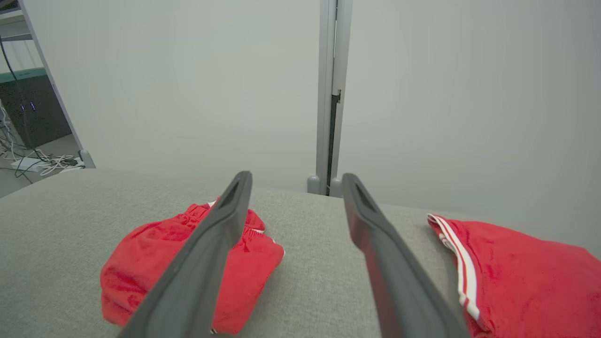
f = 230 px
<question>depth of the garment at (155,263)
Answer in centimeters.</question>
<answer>In this image, the depth of the garment at (155,263) is roughly 20 cm.</answer>
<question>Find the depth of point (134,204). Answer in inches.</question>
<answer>The camera sees point (134,204) at a depth of 15 in.</answer>
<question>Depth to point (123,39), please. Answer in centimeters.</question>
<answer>In camera coordinates, point (123,39) has a depth of 67 cm.</answer>
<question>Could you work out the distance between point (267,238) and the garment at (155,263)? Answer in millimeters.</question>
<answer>Straight-line distance, point (267,238) to the garment at (155,263): 105 mm.</answer>
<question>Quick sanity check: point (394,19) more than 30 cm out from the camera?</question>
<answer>yes</answer>
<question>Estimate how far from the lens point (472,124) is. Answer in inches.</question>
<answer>Point (472,124) is at a depth of 21 in.</answer>
